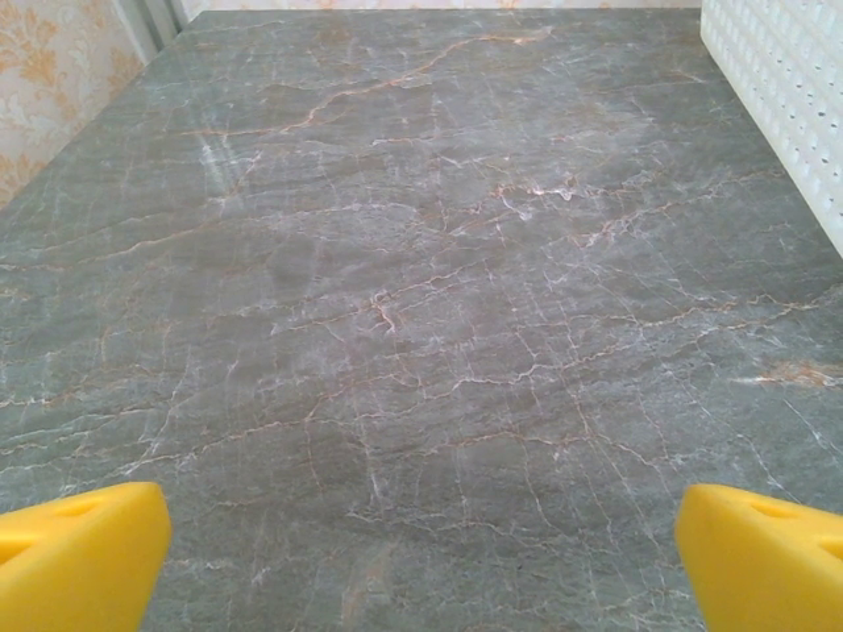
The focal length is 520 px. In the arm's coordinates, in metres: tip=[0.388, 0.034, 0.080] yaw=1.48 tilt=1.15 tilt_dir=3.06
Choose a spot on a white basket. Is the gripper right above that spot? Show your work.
White basket: pixel (777, 52)
Spot straight below the gripper: (434, 595)
Gap right in the image ≈ 0.165 m
Gap up in the image ≈ 0.212 m
Image right, in the arm's axes = (cos(yaw), sin(yaw)) = (cos(1.48), sin(1.48)) = (0.091, 0.996)
Image up, in the arm's axes = (-sin(yaw), cos(yaw)) = (-0.996, 0.091)
Move = gap right · image right + gap up · image up = 0.165 · (0.091, 0.996) + 0.212 · (-0.996, 0.091) = (-0.196, 0.184) m
Goal = tip + move = (0.388, 0.034) + (-0.196, 0.184) = (0.192, 0.218) m
Length of the move = √((-0.196)² + 0.184²) = 0.269 m
Lined up (within 0.02 m)? 0.269 ≥ 0.02, so no
